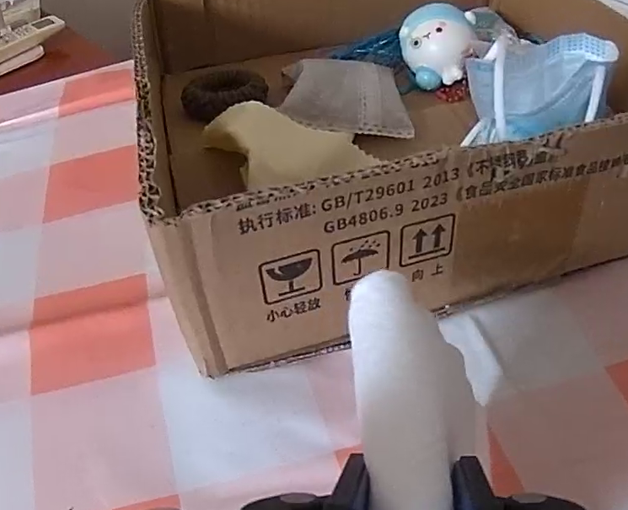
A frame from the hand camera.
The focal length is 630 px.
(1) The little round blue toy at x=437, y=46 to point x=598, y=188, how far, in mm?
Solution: 153mm
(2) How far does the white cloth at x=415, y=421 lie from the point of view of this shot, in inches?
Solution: 5.3in
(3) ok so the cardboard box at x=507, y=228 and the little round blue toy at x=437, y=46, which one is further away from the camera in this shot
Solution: the little round blue toy
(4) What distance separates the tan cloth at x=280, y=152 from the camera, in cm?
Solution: 25.5cm
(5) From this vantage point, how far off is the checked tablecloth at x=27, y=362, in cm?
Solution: 24.2cm
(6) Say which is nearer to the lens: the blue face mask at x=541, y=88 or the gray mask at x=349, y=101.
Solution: the blue face mask
